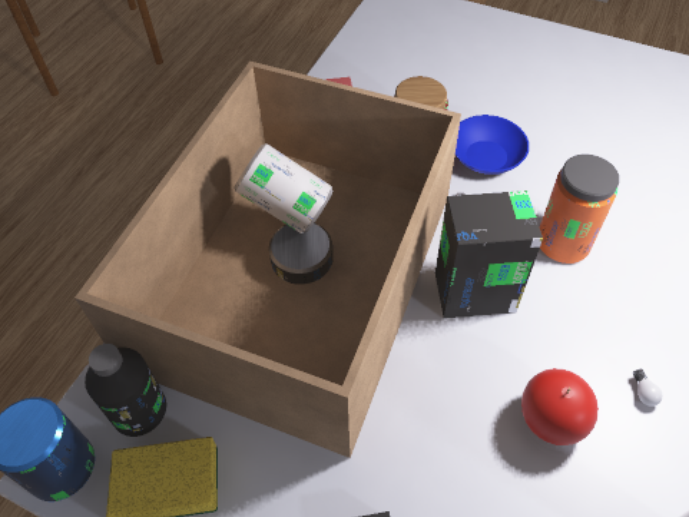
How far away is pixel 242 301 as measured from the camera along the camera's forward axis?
2.878 feet

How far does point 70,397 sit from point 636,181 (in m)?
0.829

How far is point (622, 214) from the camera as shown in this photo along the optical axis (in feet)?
3.108

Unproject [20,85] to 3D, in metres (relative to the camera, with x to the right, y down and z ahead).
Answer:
(-1.164, -0.623, 2.355)

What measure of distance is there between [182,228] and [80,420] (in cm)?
25.1

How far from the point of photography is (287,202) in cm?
83.3

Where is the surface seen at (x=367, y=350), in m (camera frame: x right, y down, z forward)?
(0.022, 0.088, 0.654)

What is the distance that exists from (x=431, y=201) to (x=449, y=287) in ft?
0.345

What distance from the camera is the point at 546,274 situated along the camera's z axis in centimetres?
89.4

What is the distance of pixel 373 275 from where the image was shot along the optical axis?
2.936ft

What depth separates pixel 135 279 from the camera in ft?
2.548

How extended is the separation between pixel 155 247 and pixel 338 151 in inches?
12.19

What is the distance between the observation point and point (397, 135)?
89.2cm

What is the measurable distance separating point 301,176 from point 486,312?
29.3 cm

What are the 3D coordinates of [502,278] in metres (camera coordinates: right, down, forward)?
(0.187, 0.023, 0.789)

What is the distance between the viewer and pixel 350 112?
2.921ft

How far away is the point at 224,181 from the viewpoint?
3.013 feet
